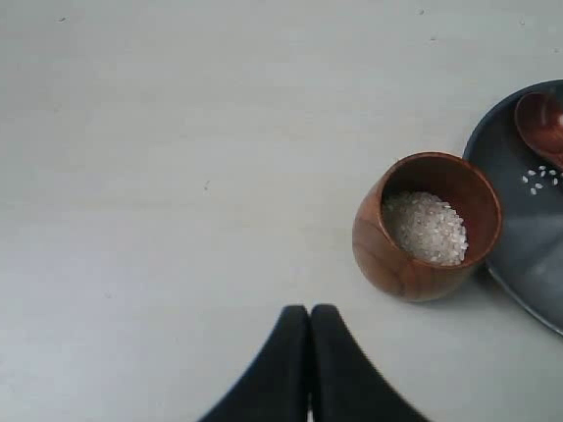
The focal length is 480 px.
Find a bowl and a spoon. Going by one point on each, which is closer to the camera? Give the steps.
Bowl: pixel (438, 174), depth ≈ 27.9 cm
Spoon: pixel (541, 122), depth ≈ 35.9 cm
Depths: 27.9 < 35.9
Closer: bowl
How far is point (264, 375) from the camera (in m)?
0.084
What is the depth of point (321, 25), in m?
0.394
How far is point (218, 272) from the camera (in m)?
0.308
